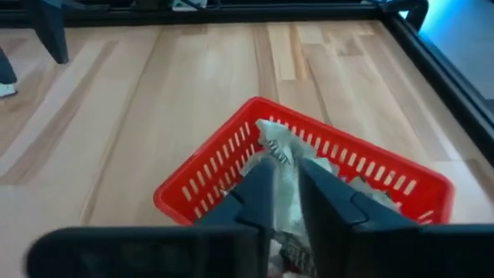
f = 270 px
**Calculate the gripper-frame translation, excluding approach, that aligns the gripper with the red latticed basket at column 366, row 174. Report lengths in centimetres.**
Right by 6.9 cm, then down by 5.4 cm

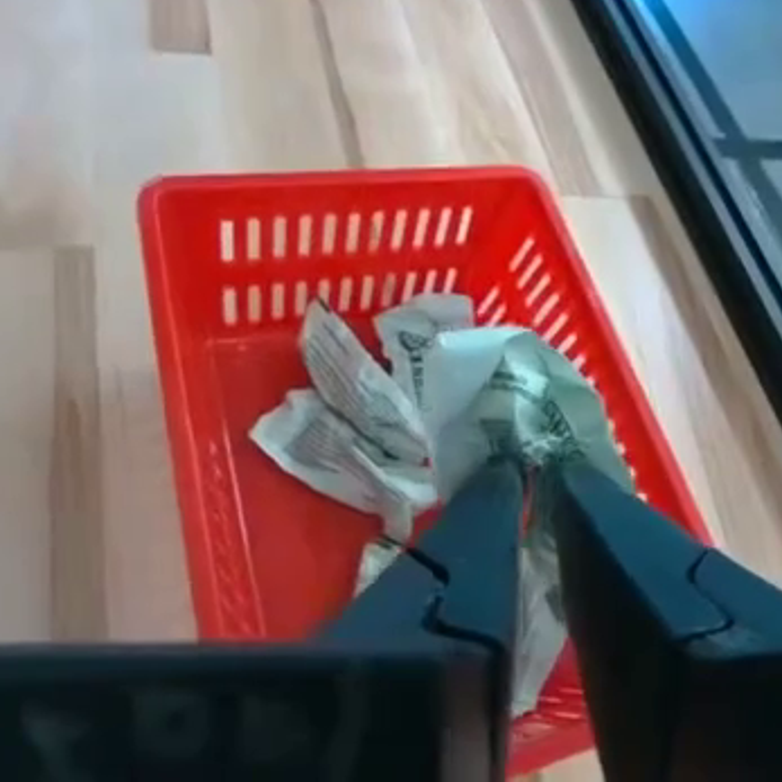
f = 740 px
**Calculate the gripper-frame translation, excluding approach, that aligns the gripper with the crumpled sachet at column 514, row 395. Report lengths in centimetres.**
Left by 0.6 cm, then up by 1.6 cm

